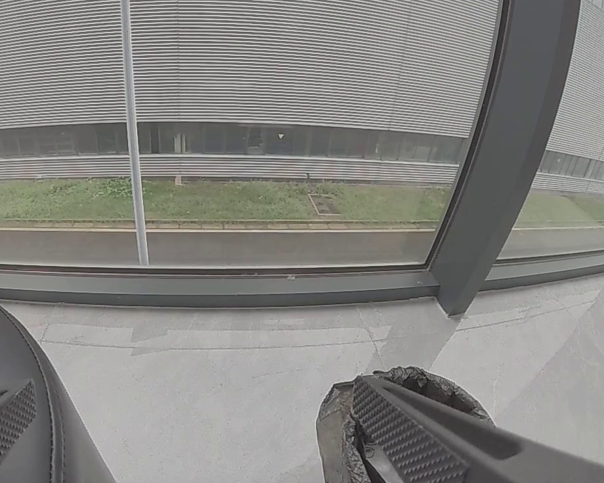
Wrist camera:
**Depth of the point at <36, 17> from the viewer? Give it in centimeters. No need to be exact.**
about 42 centimeters

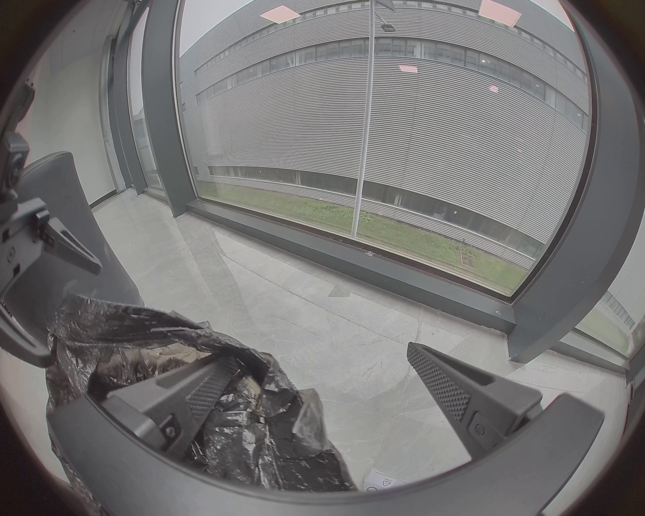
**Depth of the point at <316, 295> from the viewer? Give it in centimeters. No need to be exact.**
about 41 centimeters

